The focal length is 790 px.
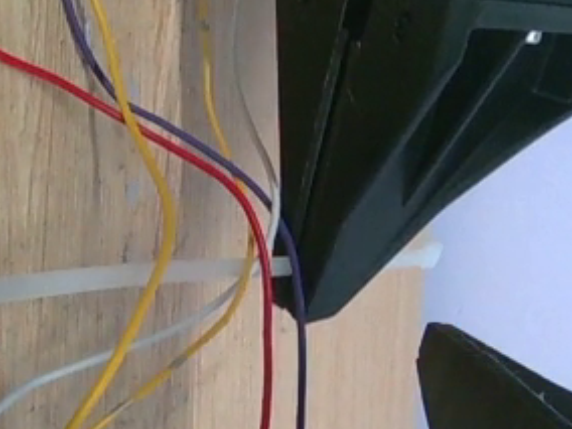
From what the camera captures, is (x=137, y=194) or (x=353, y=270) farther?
(x=137, y=194)

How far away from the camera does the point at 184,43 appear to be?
0.751 feet

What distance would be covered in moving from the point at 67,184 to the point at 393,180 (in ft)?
0.245

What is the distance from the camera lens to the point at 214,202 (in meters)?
0.254

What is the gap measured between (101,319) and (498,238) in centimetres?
44.4

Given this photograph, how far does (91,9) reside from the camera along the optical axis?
0.185 metres

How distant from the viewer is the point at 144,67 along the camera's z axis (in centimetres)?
21.0

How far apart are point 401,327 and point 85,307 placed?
0.343 meters

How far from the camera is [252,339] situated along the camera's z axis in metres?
0.289

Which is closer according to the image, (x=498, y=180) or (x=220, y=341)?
(x=220, y=341)

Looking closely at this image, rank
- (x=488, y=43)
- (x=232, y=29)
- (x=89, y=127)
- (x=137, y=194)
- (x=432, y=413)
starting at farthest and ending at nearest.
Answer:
(x=232, y=29) > (x=137, y=194) > (x=89, y=127) > (x=488, y=43) > (x=432, y=413)

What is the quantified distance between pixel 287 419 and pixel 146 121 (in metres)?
0.165

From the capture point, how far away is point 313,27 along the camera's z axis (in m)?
0.176

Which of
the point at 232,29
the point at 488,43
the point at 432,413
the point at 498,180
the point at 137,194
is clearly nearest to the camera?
the point at 432,413

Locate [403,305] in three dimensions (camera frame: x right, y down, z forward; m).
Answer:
(0.074, 0.058, 0.509)

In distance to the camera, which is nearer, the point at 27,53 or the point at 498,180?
the point at 27,53

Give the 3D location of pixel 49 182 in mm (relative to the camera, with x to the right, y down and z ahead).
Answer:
(-53, -7, 174)

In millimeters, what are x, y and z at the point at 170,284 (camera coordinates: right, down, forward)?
(-34, 21, 230)

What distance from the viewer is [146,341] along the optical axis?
0.216m

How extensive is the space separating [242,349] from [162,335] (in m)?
0.062

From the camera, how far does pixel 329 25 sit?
17.3cm

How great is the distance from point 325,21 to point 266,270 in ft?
0.191

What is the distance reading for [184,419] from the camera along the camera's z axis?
24.3cm
